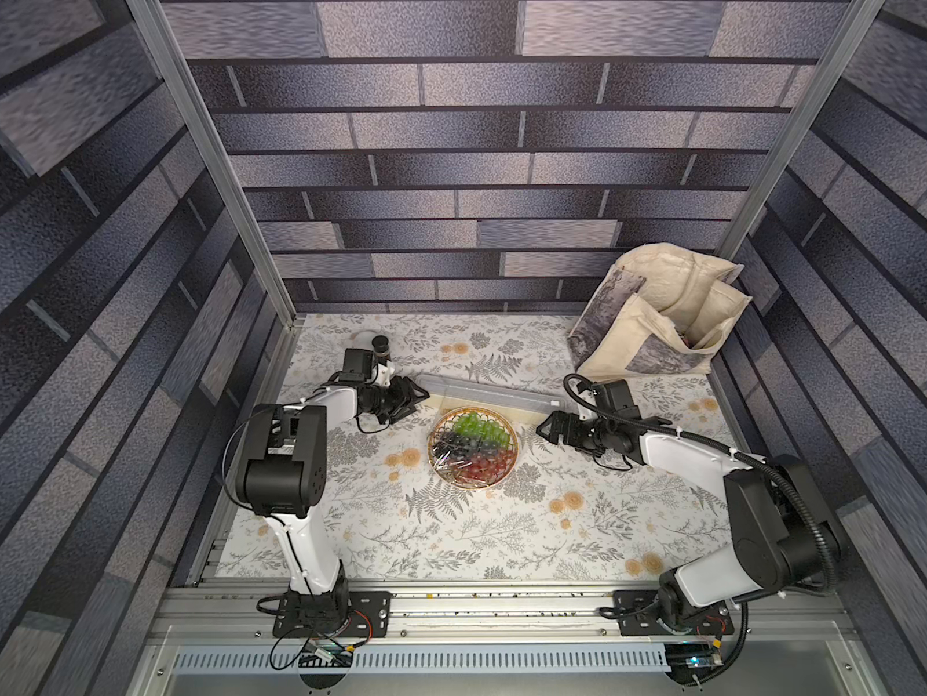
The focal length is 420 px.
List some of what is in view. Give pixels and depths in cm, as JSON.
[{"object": "aluminium front rail frame", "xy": [544, 640], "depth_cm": 74.4}, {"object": "beige canvas tote bag", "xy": [661, 310], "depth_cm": 109.1}]
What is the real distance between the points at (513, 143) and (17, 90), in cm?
77.0
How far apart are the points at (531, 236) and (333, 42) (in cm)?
58.4
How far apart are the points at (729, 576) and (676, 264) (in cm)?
69.1
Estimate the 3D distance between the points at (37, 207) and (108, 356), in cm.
22.0
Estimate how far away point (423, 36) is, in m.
0.761
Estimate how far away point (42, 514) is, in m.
0.546
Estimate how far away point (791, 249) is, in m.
0.883
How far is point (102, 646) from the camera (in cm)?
64.1
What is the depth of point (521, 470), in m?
0.935
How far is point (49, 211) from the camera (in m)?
0.546
